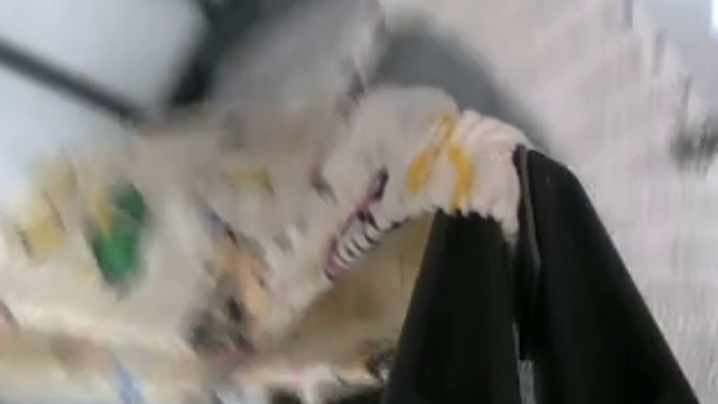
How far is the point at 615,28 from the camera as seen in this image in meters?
0.46

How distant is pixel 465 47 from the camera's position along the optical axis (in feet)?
1.84

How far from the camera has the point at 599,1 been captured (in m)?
0.45

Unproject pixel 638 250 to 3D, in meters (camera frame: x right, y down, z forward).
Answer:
(0.212, 0.037, 0.546)

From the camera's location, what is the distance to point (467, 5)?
521mm

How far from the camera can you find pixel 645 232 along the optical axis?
1.746 feet

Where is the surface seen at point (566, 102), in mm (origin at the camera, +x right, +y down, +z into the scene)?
(153, -73, 535)

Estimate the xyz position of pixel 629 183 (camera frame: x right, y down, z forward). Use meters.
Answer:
(0.198, -0.013, 0.527)

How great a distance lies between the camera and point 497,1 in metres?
0.50

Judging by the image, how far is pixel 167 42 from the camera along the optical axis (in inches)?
29.86

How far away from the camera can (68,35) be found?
71.9cm

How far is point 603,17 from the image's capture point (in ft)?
1.51
